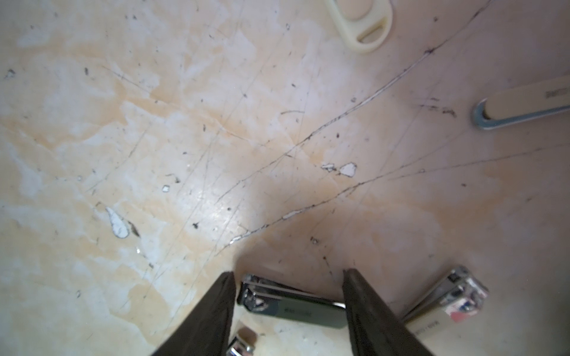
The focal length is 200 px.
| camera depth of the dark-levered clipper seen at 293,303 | 9.5 centimetres |
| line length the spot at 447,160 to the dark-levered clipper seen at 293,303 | 9.4 centimetres |
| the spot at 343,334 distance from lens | 10.1 centimetres |
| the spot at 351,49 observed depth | 8.7 centimetres |
